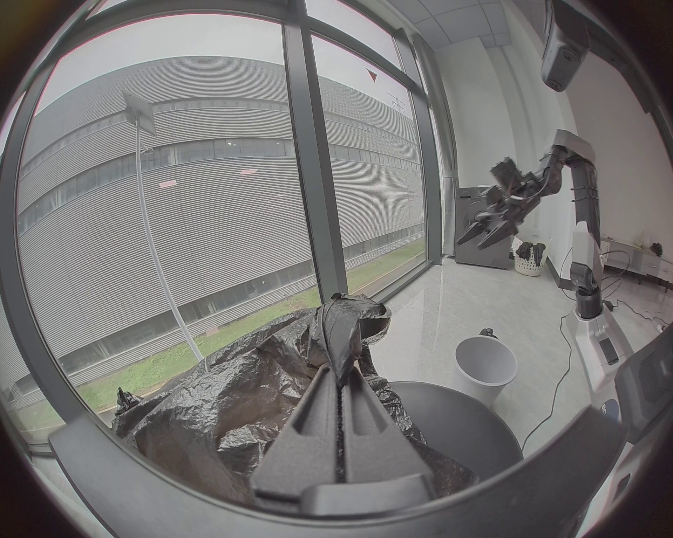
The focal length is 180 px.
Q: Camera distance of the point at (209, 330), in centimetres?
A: Approximately 70 centimetres.
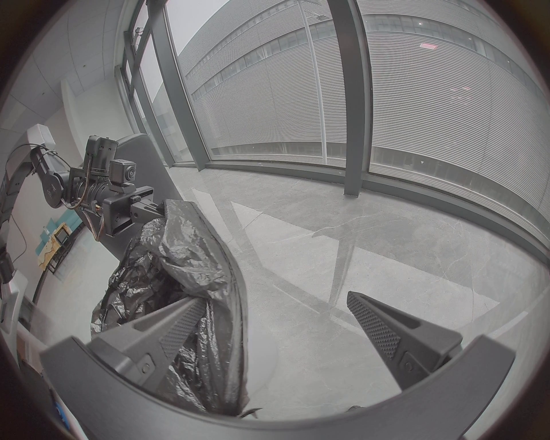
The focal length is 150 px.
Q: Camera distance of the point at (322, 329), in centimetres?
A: Approximately 26 centimetres.
